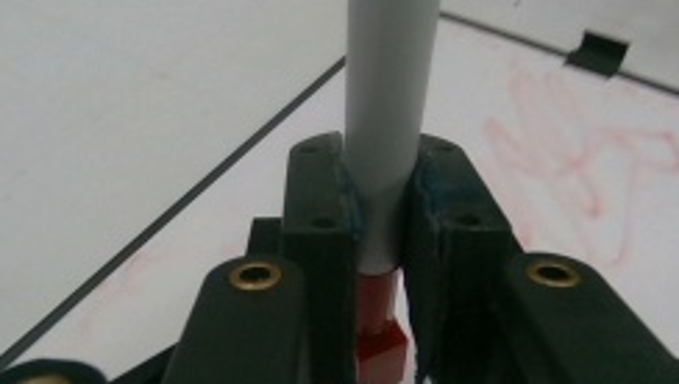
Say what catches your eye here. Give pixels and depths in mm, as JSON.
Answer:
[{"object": "scribble", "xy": [585, 157], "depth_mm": 181}, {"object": "marker", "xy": [393, 43], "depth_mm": 81}]

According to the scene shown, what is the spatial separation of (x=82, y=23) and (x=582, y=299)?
23.1 centimetres

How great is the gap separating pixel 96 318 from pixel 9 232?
0.146 feet

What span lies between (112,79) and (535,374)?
19.3 cm

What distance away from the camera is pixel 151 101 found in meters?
0.21

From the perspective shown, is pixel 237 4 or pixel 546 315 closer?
pixel 546 315

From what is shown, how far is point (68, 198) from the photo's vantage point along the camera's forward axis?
0.583 ft

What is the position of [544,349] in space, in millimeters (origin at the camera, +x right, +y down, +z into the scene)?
(22, 17, 63)

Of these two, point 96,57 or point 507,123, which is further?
point 96,57

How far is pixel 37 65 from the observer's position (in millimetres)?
224

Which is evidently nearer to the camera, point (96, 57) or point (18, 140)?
point (18, 140)

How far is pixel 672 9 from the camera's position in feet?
0.79

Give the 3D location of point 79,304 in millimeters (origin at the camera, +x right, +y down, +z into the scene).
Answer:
(-65, 28, 150)

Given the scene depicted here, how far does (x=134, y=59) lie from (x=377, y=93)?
0.16 metres

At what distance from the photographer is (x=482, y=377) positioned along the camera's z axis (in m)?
0.09

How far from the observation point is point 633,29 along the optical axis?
0.760 ft

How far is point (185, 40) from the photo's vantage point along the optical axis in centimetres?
23.3

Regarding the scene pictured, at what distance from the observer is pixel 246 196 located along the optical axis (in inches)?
6.85
